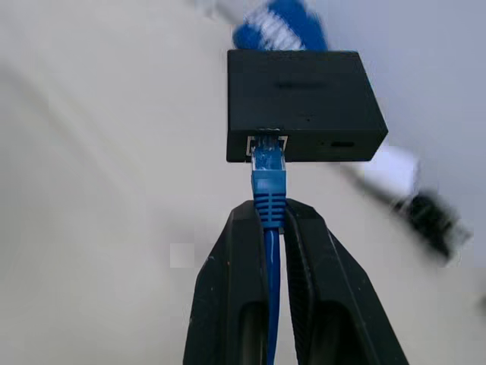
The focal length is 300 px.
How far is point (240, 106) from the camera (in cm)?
10.4
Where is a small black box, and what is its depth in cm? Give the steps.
Pixel: (309, 98)
Opposite edges: (228, 106), (377, 106)
Apparent size = 377 - 228 = 149 px
Real size ≈ 5.4 cm
Distance from the camera = focal length * real size / apparent size = 300 * 5.4 / 149 = 10.9 cm
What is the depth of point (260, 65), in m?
0.11
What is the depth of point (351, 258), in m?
0.07
